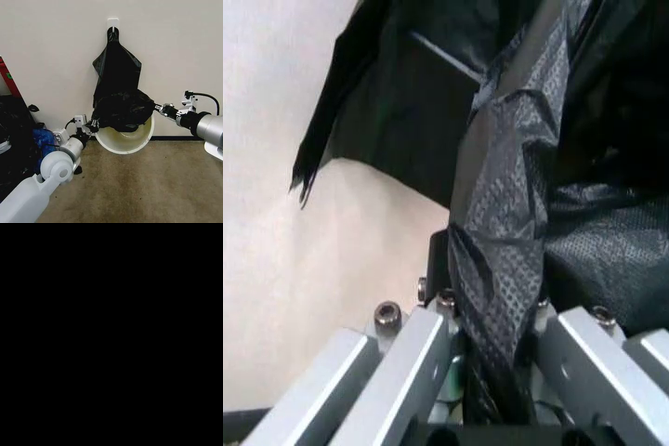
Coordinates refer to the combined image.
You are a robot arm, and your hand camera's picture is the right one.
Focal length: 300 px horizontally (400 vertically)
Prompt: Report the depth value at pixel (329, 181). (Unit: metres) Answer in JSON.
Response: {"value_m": 0.336}

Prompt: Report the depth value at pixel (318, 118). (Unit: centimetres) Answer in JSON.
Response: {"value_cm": 23.5}

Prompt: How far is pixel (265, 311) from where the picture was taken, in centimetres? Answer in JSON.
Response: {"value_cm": 38.3}

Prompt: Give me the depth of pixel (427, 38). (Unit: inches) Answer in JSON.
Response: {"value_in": 11.6}

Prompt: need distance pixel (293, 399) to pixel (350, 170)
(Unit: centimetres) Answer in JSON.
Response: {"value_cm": 29.3}

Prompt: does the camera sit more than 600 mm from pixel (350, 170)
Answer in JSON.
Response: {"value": false}

